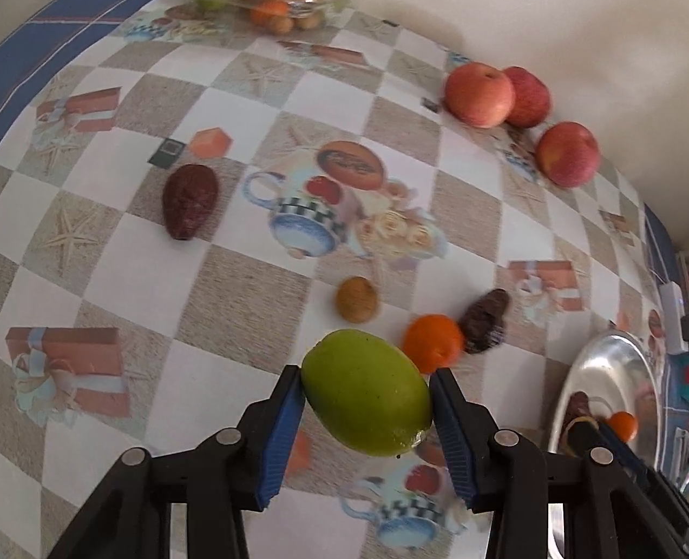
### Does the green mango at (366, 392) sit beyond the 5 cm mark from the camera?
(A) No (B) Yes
B

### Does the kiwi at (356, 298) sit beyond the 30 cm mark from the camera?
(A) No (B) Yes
A

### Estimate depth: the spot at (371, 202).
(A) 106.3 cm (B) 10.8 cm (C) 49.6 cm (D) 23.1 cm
D

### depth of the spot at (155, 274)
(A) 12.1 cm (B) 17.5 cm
B

